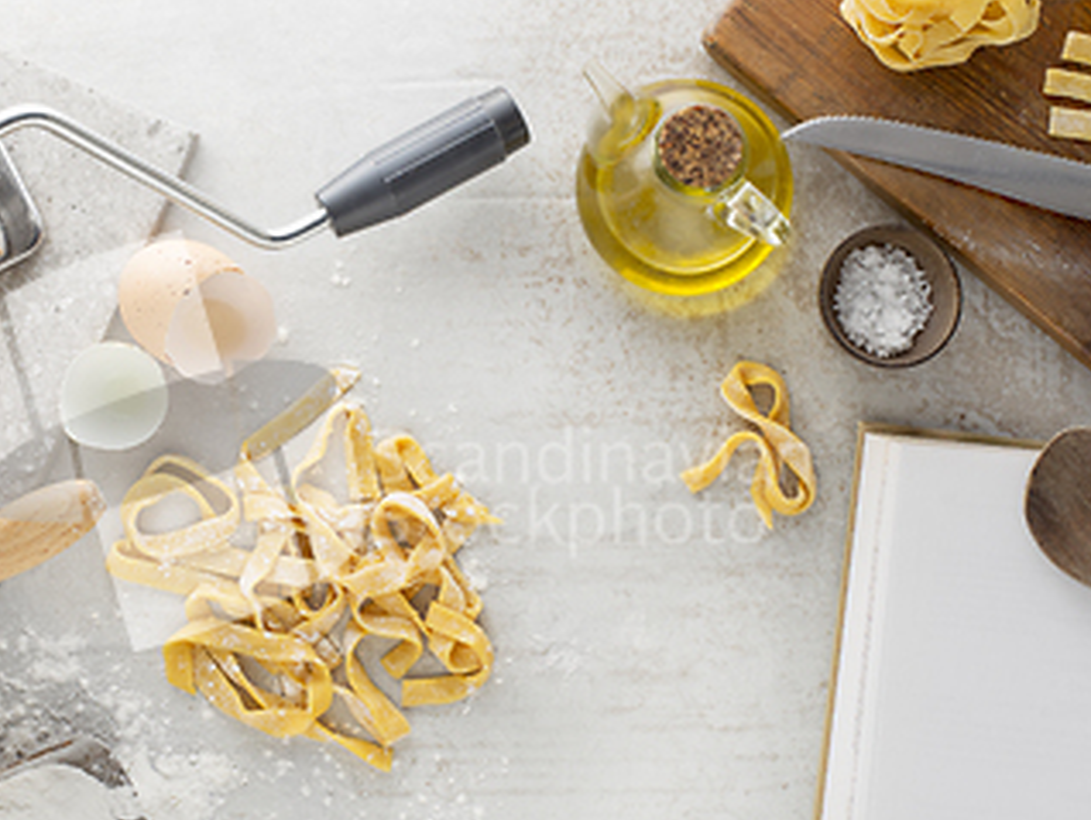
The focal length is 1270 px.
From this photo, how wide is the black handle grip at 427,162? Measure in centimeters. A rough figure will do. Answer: 2 cm
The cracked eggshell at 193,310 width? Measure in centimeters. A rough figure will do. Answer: 4 cm
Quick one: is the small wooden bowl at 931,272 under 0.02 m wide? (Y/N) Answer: N
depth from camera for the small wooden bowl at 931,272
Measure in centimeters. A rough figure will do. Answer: 44 cm
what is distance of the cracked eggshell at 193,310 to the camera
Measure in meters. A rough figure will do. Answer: 0.45 m
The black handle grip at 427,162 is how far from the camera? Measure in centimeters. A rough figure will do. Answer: 41 cm
